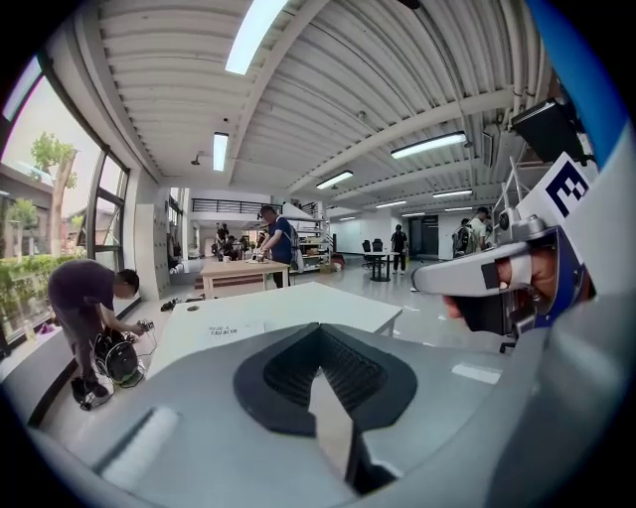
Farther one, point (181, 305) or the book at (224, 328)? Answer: point (181, 305)
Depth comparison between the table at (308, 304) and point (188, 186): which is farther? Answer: point (188, 186)
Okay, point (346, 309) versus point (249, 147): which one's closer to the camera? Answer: point (346, 309)
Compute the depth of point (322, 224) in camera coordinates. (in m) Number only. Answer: 5.26
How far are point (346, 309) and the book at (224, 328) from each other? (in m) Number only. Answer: 0.45
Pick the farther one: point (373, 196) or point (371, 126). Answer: point (373, 196)
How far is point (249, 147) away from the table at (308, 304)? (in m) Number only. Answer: 3.10
